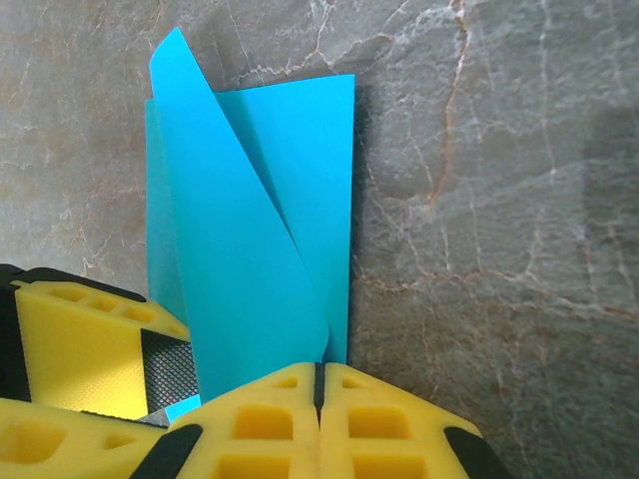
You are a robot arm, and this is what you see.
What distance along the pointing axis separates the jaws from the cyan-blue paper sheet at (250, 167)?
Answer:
1.0 inches.
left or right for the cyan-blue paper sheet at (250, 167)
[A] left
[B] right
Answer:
[A]
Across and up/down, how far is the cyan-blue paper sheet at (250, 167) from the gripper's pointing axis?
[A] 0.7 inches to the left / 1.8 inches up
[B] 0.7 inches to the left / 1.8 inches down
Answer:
[A]
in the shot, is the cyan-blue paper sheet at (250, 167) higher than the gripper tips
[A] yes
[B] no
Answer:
[A]
